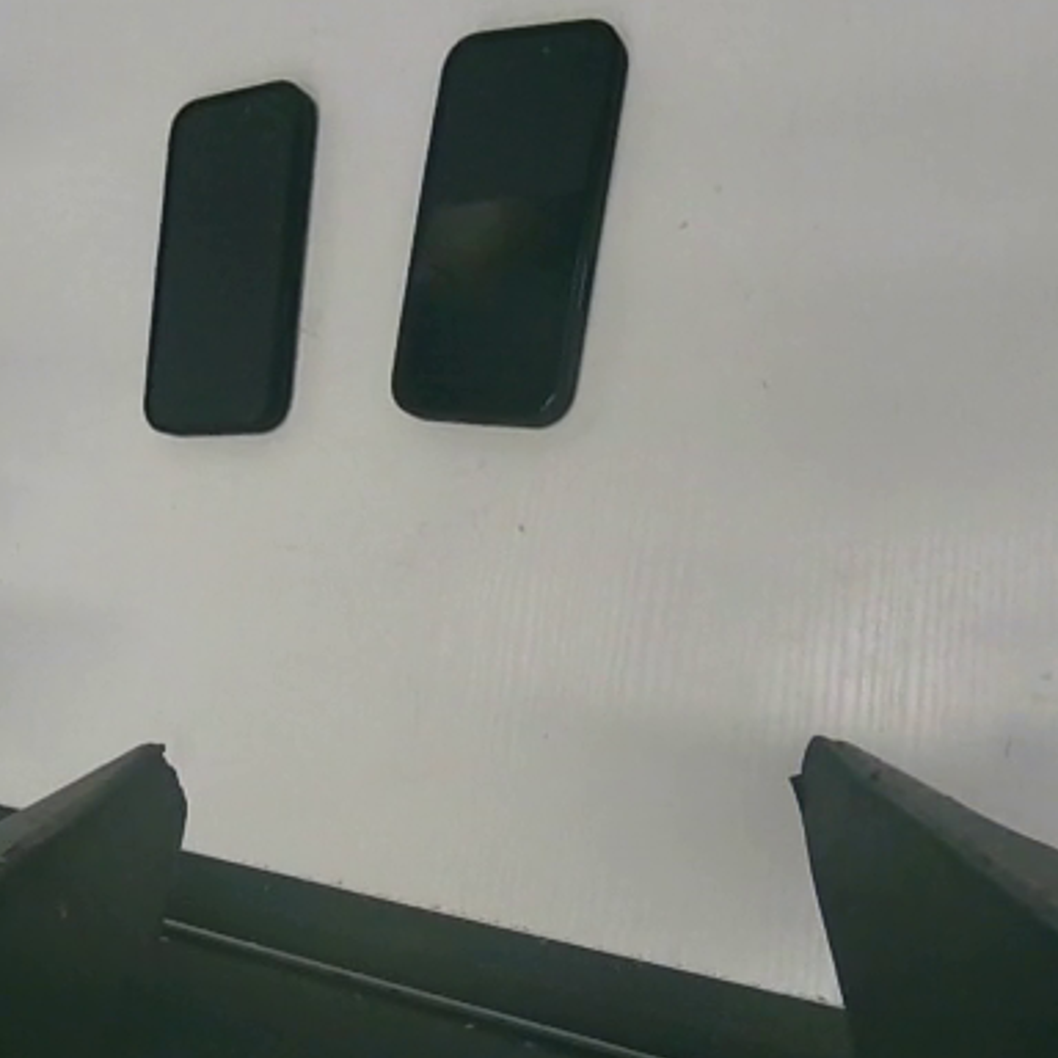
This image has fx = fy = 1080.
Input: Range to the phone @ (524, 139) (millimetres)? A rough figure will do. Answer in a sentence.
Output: The phone @ (524, 139) has a depth from the camera of 396 mm.
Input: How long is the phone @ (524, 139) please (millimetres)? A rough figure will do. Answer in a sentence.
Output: Tip to tip, the phone @ (524, 139) measures about 150 mm.
